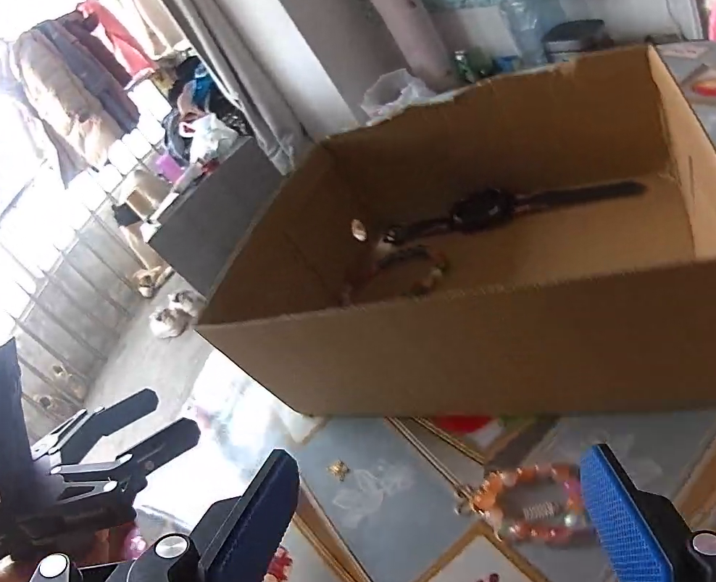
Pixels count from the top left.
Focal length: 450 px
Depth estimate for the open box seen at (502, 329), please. approximately 17.2 cm
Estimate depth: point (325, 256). approximately 39.2 cm
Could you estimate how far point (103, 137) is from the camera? approximately 180.7 cm
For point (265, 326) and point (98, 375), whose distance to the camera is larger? point (98, 375)
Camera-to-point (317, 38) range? approximately 170.6 cm
